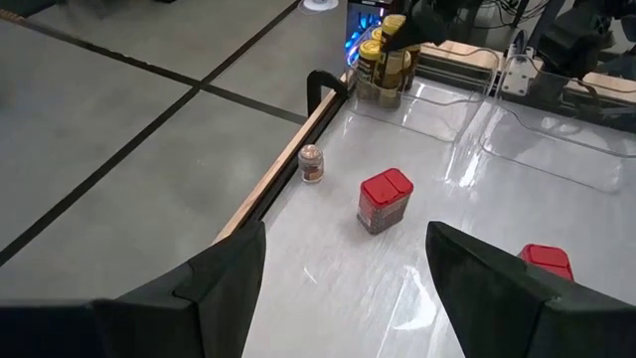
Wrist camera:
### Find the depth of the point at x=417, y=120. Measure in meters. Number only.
0.633

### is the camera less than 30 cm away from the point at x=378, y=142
no

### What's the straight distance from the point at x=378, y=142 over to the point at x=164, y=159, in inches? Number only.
59.4

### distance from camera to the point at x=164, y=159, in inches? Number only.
69.4

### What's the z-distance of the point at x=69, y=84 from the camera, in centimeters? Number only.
221.0

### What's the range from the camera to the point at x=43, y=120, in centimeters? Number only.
198.2

